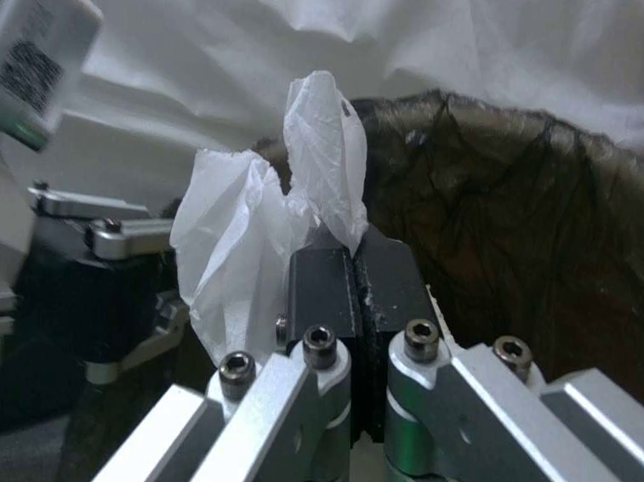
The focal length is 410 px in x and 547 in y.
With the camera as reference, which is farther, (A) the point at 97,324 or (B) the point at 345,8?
(B) the point at 345,8

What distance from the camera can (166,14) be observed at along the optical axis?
364mm

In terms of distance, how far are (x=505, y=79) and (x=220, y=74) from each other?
34.6 centimetres

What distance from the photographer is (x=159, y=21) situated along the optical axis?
14.33 inches

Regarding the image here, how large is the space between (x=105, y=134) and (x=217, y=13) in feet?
0.43

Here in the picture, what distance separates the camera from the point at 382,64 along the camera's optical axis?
446 mm

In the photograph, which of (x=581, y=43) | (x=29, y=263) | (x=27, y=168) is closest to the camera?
(x=29, y=263)

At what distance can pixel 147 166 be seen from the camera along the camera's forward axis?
390 millimetres

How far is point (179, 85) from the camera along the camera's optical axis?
1.258ft

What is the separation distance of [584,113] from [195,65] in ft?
1.66

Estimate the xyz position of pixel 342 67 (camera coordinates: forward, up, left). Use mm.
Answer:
(432, 136, -21)

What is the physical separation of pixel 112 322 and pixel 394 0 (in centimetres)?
37.3

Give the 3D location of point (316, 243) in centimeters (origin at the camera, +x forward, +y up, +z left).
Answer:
(13.7, -0.1, 0.2)

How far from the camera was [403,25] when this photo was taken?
1.460 ft

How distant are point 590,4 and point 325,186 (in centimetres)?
57.9

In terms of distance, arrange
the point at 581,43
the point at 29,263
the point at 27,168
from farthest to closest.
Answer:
the point at 581,43 > the point at 27,168 > the point at 29,263

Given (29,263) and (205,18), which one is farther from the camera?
(205,18)

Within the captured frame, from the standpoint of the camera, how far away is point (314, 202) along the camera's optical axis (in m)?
0.14

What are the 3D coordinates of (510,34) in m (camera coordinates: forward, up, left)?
(0.505, 0.188, -0.228)

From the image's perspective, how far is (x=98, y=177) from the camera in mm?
378

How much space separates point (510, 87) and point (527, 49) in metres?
0.04

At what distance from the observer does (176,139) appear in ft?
1.29
